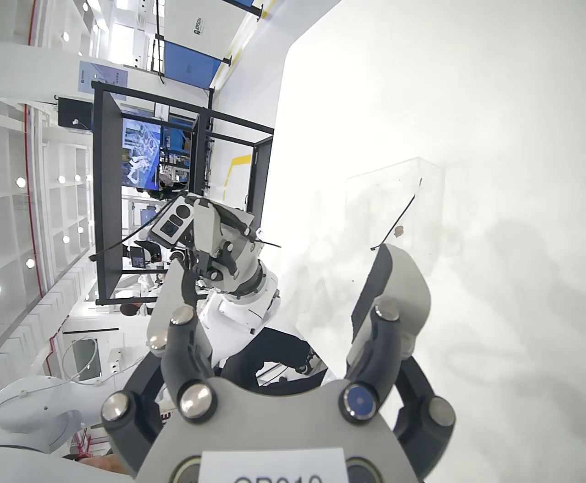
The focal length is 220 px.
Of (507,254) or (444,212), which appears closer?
(507,254)

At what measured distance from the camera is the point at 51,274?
3184 millimetres

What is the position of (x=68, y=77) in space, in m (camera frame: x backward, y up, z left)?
(-2.879, 2.364, 3.147)

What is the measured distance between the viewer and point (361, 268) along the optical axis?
0.999 ft

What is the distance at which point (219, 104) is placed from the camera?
4023 millimetres

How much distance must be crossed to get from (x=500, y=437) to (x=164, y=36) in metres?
4.433

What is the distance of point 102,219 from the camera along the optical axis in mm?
711

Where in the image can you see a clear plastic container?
[412, 183]

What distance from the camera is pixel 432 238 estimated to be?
221mm

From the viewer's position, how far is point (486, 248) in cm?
17.9

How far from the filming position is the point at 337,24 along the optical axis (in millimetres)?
364

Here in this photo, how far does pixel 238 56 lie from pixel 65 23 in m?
2.738

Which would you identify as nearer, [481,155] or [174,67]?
[481,155]

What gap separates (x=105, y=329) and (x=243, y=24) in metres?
4.533

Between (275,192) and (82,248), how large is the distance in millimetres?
4964

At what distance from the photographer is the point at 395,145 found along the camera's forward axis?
26.3cm

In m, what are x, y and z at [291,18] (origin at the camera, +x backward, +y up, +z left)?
(-1.767, 1.906, -0.062)
